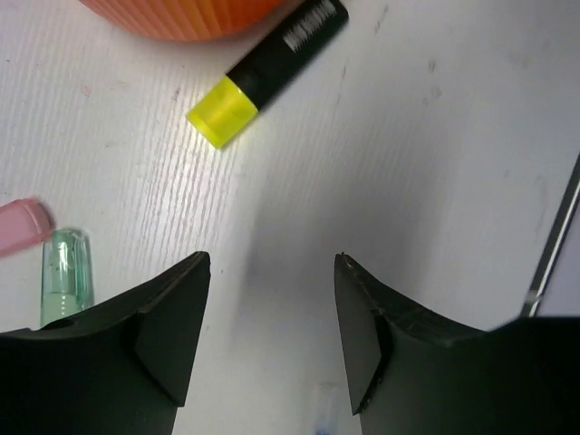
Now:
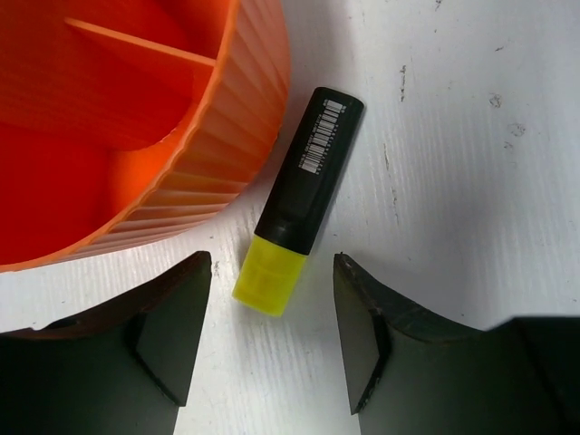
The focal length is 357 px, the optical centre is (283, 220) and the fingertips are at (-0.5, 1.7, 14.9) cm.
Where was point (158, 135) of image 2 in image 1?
out of view
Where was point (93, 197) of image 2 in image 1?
out of view
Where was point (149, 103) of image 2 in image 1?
out of view
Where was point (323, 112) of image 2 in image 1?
[318, 5]
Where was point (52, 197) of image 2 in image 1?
out of view
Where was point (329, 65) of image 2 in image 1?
out of view
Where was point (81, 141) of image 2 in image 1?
out of view
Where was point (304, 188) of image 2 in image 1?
[279, 57]
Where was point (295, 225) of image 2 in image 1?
[262, 82]
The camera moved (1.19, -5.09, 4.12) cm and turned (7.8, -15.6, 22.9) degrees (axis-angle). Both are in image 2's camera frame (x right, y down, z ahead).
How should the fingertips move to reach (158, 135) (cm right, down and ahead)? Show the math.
Same point in image 1: out of view, so can't triangulate
Depth ≈ 15.9 cm
Right of the camera = (x - centre x) * depth / focal length = (158 - 283) * 15.9 / 357 = -5.6 cm
Down from the camera = (y - centre y) * depth / focal length = (135 - 220) * 15.9 / 357 = -3.8 cm
From the fingertips = (right, down, depth) - fingertips = (-5.6, -3.8, 15.9) - (-0.5, 1.7, 14.9) = (-5.1, -5.5, 1.0) cm
If I closed now, would that point be between the fingertips? no
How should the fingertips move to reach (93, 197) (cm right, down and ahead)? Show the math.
Same point in image 1: out of view, so can't triangulate
Depth ≈ 15.9 cm
Right of the camera = (x - centre x) * depth / focal length = (93 - 283) * 15.9 / 357 = -8.5 cm
Down from the camera = (y - centre y) * depth / focal length = (197 - 220) * 15.9 / 357 = -1.0 cm
From the fingertips = (right, down, depth) - fingertips = (-8.5, -1.0, 15.9) - (-0.5, 1.7, 14.9) = (-8.0, -2.7, 1.0) cm
If I closed now, would that point be between the fingertips? no
